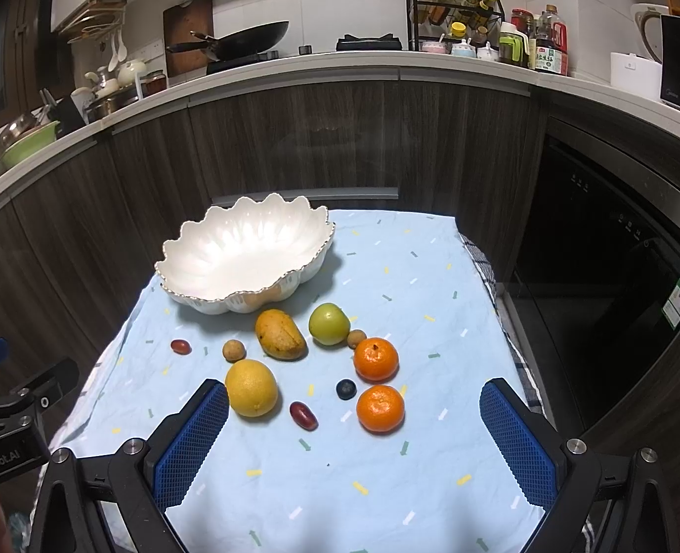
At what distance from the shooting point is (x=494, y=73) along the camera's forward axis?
0.558m

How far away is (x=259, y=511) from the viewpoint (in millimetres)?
201

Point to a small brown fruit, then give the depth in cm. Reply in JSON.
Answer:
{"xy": [357, 338], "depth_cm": 34.0}

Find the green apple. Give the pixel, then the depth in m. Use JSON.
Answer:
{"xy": [328, 323], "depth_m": 0.335}

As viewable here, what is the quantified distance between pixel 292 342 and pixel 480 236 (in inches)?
30.29

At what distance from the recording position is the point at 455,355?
0.319 meters

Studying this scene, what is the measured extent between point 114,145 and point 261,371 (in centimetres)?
102.2

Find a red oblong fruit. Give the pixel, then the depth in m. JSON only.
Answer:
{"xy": [304, 415], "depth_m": 0.268}

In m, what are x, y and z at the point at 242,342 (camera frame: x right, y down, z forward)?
(-0.125, 0.082, 0.368)

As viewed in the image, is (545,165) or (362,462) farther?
(545,165)

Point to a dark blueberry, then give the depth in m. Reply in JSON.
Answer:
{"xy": [346, 389], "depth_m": 0.294}

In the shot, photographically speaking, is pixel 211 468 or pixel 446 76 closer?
pixel 211 468

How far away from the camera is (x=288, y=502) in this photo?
0.684 ft

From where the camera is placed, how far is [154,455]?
0.060 m

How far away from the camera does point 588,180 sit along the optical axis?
458 millimetres

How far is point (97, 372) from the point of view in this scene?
0.321 m

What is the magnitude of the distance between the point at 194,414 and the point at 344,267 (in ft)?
1.311

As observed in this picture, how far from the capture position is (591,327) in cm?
50.3

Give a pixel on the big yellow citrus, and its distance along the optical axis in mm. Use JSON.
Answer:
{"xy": [251, 388], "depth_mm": 261}

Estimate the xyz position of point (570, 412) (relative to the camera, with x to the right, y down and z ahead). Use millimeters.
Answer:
(550, 319, 519)

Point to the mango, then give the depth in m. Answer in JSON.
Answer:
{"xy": [279, 333], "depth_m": 0.337}

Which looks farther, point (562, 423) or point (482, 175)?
point (482, 175)

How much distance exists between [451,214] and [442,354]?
63.8 cm
